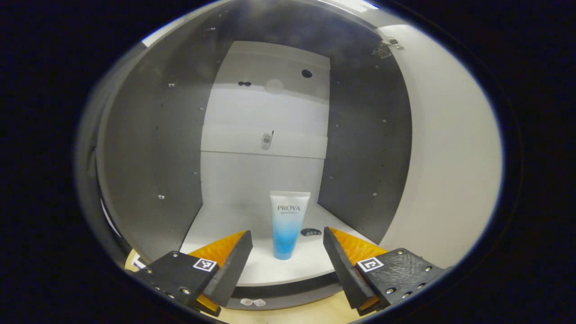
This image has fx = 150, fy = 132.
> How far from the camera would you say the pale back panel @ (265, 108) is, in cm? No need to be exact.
38
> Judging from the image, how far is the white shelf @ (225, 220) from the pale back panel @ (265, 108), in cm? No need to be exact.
36
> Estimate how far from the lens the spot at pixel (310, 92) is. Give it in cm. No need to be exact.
41
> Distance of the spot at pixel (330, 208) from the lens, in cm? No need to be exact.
41
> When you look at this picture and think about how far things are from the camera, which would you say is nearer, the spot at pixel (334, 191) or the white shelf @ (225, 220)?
white shelf @ (225, 220)
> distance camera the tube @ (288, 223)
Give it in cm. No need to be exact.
18
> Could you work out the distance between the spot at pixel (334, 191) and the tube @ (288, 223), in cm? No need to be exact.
25
